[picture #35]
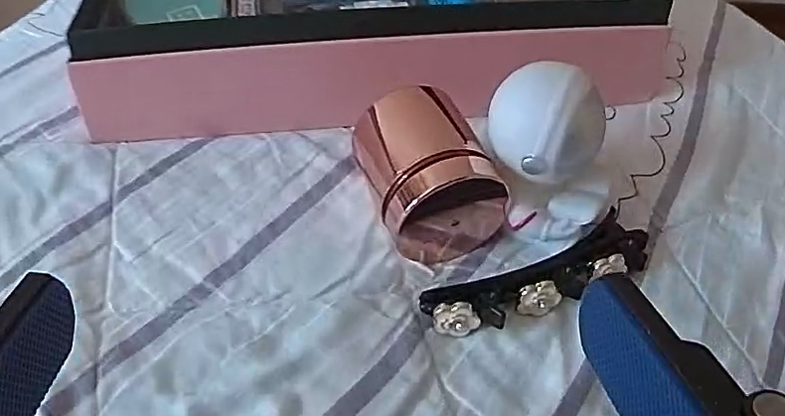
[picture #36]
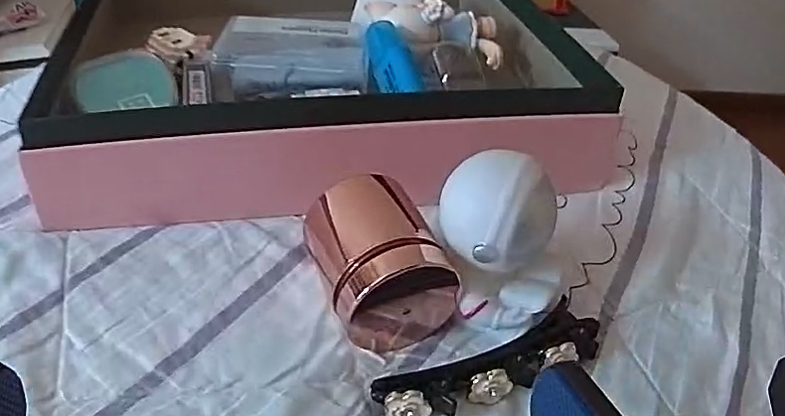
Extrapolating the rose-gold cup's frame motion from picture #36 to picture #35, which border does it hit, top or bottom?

top

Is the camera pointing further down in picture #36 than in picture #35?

no

